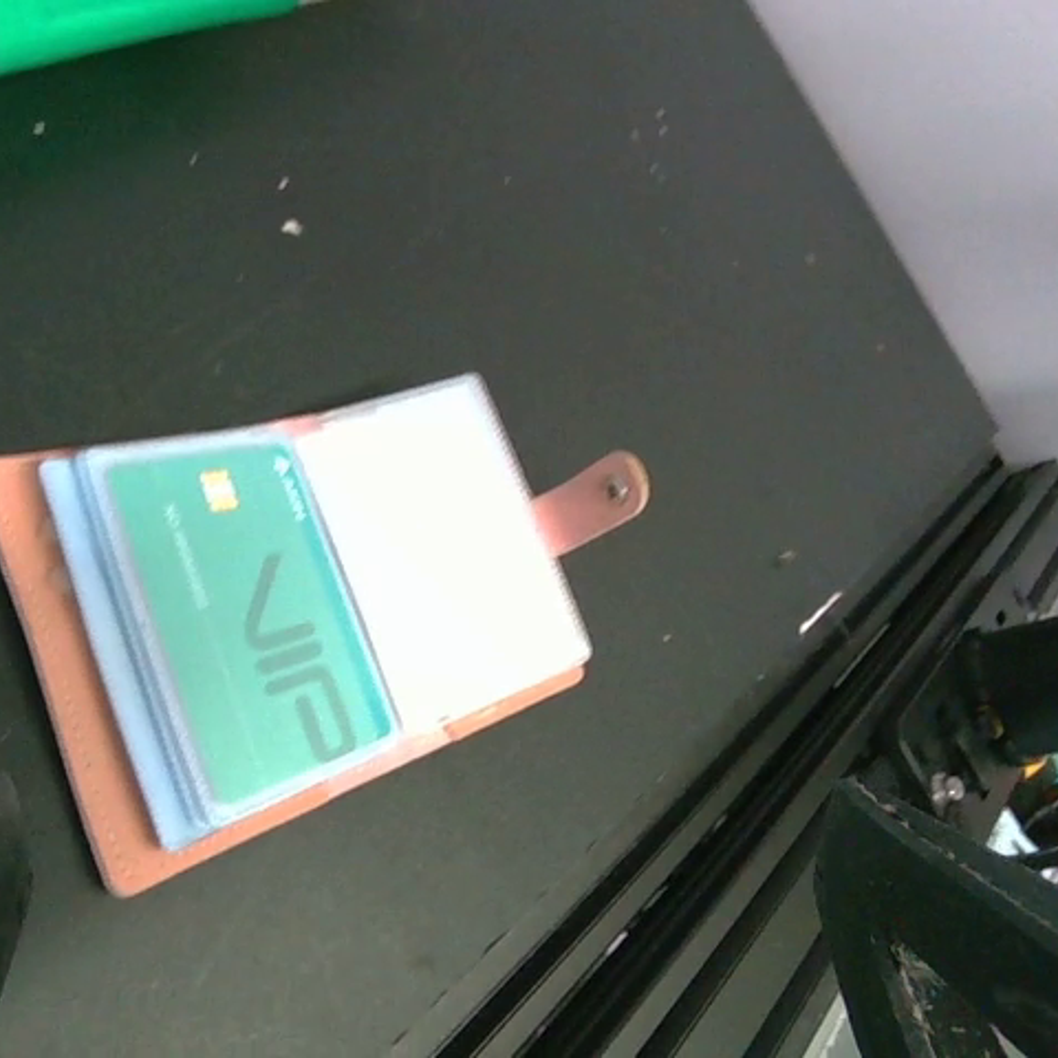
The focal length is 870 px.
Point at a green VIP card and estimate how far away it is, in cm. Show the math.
Position in the image: (256, 644)
Endpoints: (180, 445), (308, 778)
Size in pixels = sqrt((308 - 180)^2 + (778 - 445)^2) = 357 px
Physical size: about 9.0 cm
Depth = focal length * physical size / size in pixels = 870 * 9.0 / 357 = 21.9 cm
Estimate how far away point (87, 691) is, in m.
0.194
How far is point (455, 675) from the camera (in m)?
0.249
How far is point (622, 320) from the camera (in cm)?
37.9
